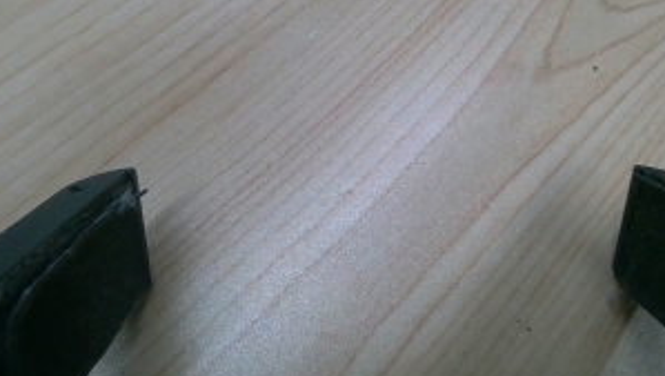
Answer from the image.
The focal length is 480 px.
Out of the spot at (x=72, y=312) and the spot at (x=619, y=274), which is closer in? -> spot at (x=72, y=312)
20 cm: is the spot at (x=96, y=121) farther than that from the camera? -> no
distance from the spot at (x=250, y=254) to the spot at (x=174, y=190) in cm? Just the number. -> 2.3
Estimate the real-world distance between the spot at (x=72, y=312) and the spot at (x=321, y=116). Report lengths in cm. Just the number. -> 6.5
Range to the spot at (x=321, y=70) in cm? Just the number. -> 11.7
